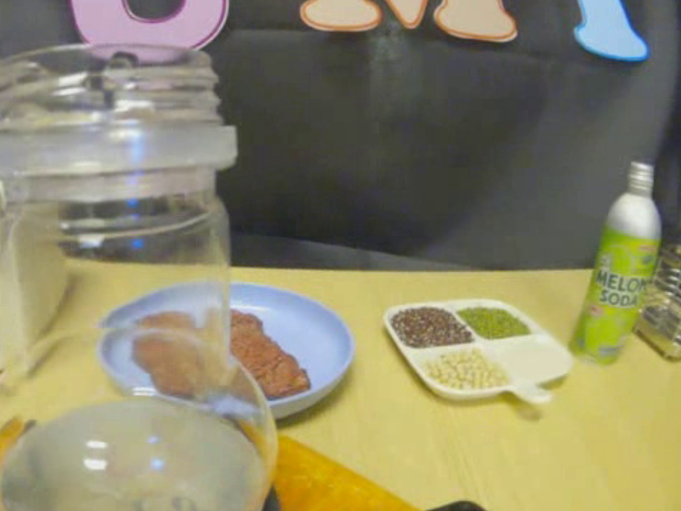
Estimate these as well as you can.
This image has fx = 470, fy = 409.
**Find the distance between point (x=424, y=417) and the camera.
A: 0.54 m B: 0.31 m**
B

**Could you check which is nearer to the camera, point (x=263, y=309) or point (x=407, y=19)?
A: point (x=263, y=309) B: point (x=407, y=19)**
A

**how far away is point (x=524, y=398) from the camera in this shot
A: 0.10 m B: 0.17 m C: 0.32 m D: 0.05 m**
C

**Please verify whether the lens is less than 0.1 m from point (x=402, y=372).
A: Yes B: No**
B

**Please estimate how far point (x=518, y=276) lies from point (x=407, y=19).
A: 1.37 m B: 2.48 m C: 0.76 m D: 0.42 m**
D

**Check whether point (x=294, y=357) lies at a greater depth than point (x=518, y=276).
A: Yes B: No**
B

